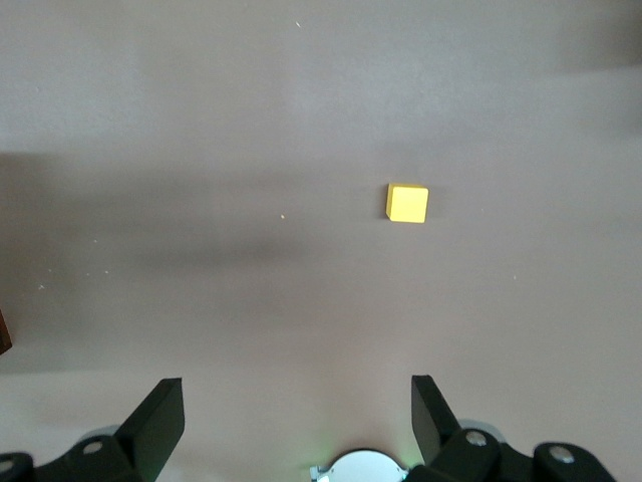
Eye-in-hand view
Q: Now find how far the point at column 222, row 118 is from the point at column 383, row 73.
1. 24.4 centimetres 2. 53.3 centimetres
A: 1.
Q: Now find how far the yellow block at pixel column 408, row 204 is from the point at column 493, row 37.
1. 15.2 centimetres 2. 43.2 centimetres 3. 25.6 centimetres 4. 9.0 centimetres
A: 3.
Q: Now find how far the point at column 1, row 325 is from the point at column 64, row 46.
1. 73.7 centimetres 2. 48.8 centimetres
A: 2.
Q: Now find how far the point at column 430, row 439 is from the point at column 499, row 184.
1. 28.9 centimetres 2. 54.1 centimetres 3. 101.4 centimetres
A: 2.
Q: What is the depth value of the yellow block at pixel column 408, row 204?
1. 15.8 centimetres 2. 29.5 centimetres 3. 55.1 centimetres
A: 3.
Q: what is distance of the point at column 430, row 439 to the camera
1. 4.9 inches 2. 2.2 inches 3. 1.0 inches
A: 1.
